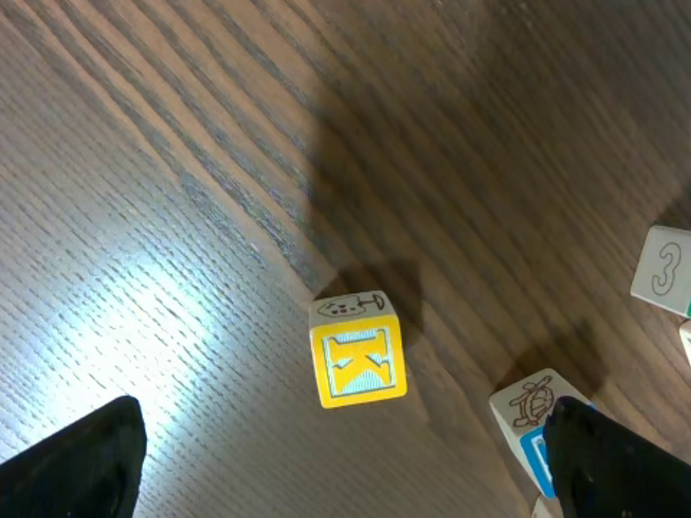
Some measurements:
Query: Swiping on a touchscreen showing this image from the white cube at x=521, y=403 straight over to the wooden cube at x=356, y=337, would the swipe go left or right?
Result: Left
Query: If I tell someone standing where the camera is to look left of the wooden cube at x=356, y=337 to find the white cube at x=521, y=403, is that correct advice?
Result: No
